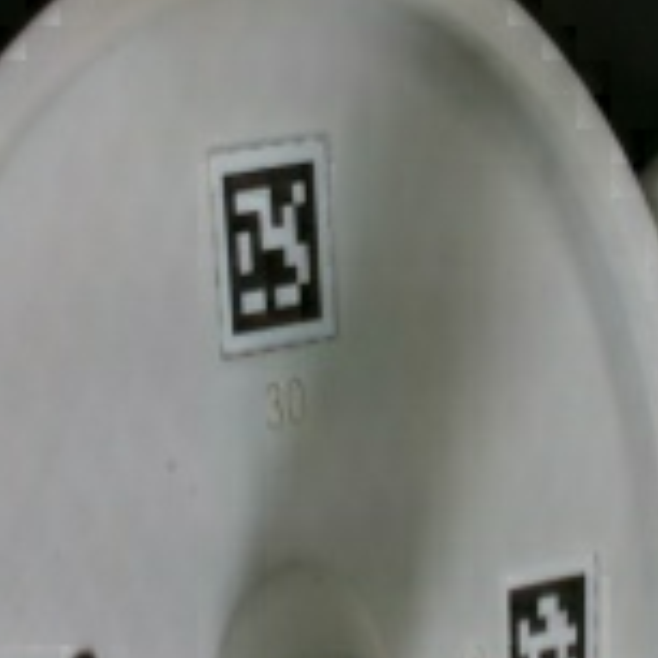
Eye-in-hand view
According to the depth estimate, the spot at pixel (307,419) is 6.1 in from the camera.
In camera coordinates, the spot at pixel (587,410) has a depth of 6.5 in.
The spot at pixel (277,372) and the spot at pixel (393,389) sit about 1.1 in from each other.
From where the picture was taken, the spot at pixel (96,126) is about 5.6 in away.
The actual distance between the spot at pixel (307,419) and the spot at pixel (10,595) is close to 2.7 in.
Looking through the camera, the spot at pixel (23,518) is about 5.8 in away.
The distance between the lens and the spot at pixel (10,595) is 5.8 in.
